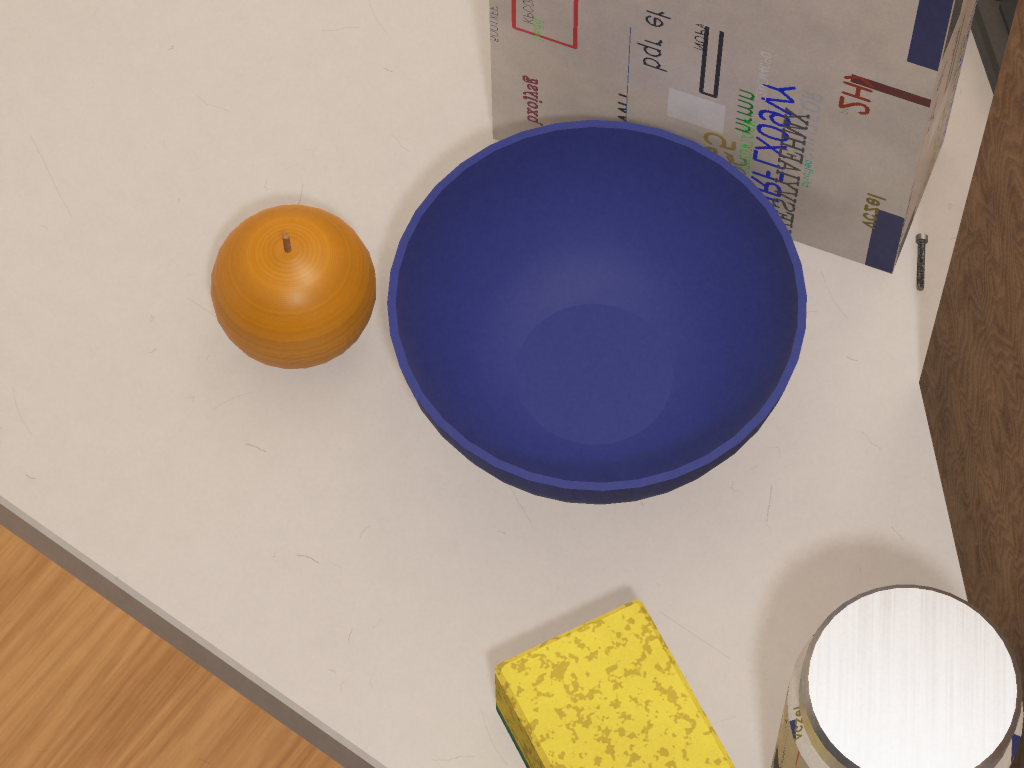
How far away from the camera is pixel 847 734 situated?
89.2 centimetres

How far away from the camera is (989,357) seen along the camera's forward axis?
95.1cm

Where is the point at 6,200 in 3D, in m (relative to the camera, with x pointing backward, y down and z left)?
(-1.113, -0.069, 0.191)

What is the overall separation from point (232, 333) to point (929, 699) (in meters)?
0.30

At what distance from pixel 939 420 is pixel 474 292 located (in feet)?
0.57

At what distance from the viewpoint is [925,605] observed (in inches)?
35.86

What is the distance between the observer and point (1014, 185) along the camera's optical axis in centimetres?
88.6

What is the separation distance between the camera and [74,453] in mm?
1066

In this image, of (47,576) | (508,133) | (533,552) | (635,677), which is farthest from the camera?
(47,576)

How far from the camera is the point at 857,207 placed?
1.06 meters

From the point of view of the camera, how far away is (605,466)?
41.52 inches

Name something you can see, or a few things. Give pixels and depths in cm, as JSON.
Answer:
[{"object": "bolt", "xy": [921, 260], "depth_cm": 109.4}]

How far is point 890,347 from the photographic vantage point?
1082mm

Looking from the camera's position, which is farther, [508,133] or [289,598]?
[508,133]

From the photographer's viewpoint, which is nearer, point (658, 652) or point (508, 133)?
point (658, 652)

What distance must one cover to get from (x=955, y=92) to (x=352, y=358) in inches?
10.07

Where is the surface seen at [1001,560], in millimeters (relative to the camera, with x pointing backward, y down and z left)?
(-973, 58, -162)

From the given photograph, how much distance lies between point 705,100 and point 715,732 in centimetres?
22.5
